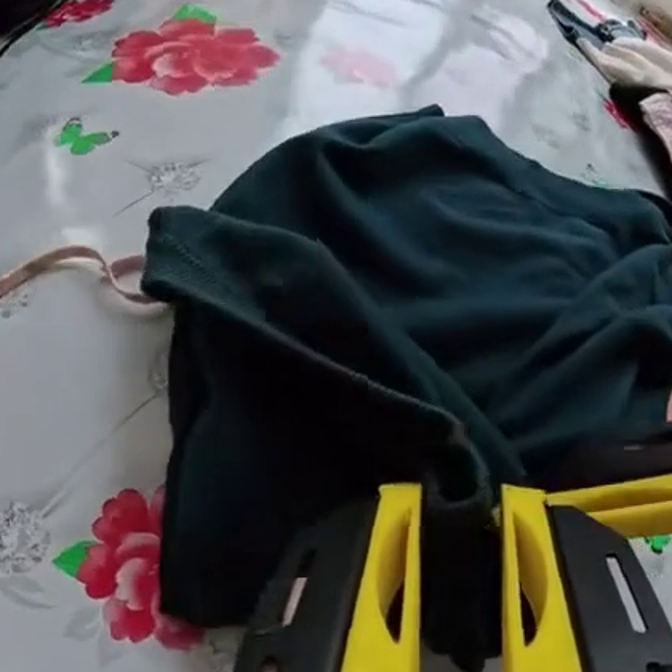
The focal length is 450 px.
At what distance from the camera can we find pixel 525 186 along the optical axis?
398 mm

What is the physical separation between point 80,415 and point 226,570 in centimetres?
11.7

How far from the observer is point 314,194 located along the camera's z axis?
31.3 cm

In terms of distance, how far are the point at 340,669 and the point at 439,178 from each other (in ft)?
1.190

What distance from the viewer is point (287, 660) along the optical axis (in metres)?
0.065

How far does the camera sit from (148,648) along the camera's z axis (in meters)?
0.179

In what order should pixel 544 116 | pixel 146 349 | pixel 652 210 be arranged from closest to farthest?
pixel 146 349 < pixel 652 210 < pixel 544 116

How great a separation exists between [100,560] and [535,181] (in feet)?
1.486

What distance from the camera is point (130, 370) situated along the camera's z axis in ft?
0.819

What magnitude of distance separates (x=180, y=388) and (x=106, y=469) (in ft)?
0.187

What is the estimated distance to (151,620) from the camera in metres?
0.187

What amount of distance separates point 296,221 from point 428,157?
0.131m

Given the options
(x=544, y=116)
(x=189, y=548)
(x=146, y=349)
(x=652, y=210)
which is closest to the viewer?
(x=189, y=548)

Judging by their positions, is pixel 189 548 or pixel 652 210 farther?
pixel 652 210

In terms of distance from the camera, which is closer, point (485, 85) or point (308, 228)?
point (308, 228)

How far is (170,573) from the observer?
0.622 ft

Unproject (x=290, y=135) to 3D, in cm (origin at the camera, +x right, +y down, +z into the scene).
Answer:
(-4.4, -16.5, 37.2)

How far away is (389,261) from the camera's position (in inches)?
11.86

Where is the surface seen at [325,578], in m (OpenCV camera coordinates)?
(-0.004, 0.047, 0.082)

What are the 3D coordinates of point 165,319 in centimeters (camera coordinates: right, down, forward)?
(-10.1, -1.4, 27.0)

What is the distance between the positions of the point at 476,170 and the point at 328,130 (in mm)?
129

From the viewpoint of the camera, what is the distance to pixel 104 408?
0.237m

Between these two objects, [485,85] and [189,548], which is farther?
[485,85]
